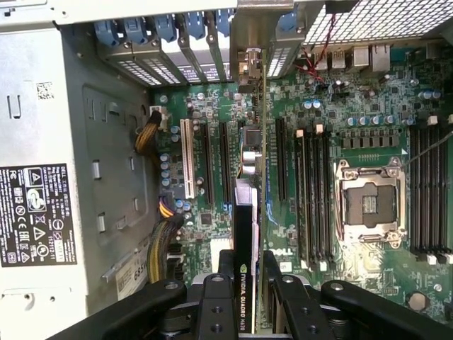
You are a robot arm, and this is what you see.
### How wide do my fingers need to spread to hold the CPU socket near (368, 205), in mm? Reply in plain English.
About 74 mm.

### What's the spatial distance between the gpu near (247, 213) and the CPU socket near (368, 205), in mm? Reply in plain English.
Looks like 226 mm.

